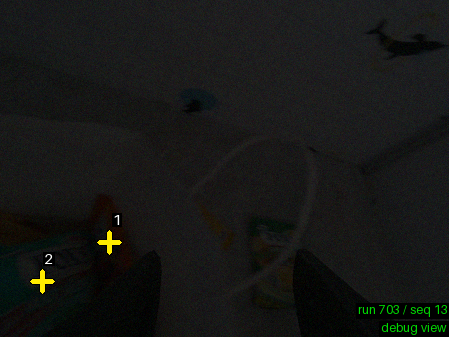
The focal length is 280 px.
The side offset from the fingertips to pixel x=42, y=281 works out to 6.3 inches left.
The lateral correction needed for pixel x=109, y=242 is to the left.
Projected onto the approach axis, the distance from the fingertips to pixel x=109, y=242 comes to 6.0 inches.
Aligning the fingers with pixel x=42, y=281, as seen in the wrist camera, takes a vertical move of 4.9 inches down.
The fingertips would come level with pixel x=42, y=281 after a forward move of 3.8 inches.
